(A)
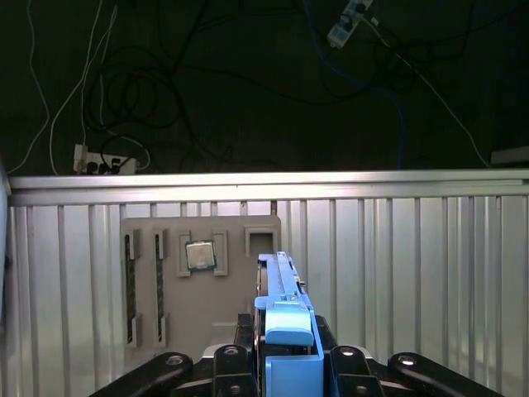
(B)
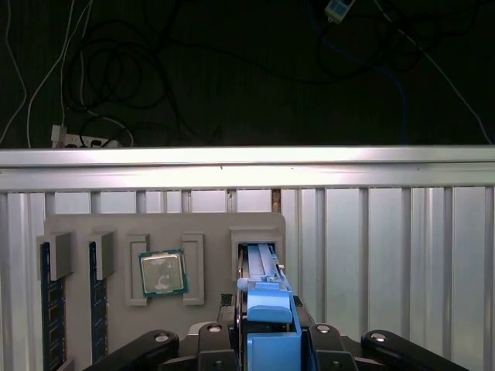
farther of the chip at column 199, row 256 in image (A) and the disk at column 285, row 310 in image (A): the chip
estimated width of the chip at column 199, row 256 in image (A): 36 mm
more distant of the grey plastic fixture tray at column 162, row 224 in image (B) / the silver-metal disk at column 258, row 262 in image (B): the grey plastic fixture tray
